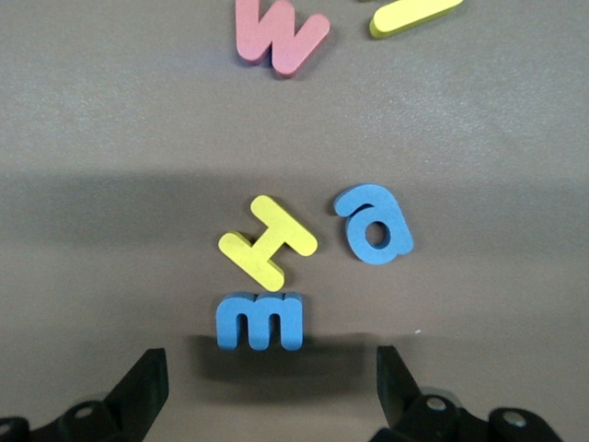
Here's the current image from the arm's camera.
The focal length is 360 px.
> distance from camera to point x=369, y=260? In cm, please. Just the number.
14.4
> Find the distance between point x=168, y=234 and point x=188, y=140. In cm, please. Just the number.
4.0
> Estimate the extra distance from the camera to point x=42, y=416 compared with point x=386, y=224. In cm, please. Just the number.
2.7
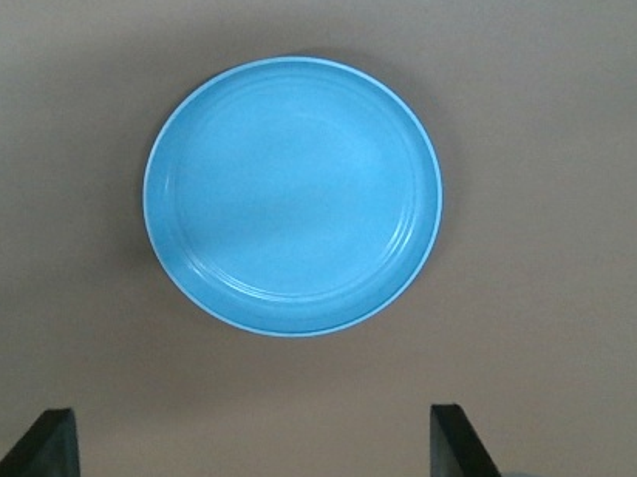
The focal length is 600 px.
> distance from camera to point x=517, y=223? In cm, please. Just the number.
43.0
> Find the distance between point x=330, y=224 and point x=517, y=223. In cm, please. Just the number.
13.3
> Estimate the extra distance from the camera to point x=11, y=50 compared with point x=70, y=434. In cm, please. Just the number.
22.0
